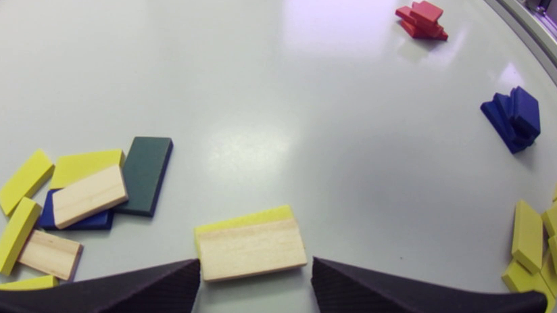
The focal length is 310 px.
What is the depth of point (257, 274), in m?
0.117
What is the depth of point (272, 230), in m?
0.121
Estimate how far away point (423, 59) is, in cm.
19.4
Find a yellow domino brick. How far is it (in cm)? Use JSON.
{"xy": [240, 219], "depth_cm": 12.4}
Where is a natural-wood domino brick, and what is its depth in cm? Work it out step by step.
Location: (251, 251)
Edges: (199, 258), (303, 242)
Apparent size = √((303 - 199)² + (258 - 242)²) = 105 px
Real size ≈ 4.2 cm
Depth = focal length · real size / apparent size = 310 · 4.2 / 105 = 12.4 cm
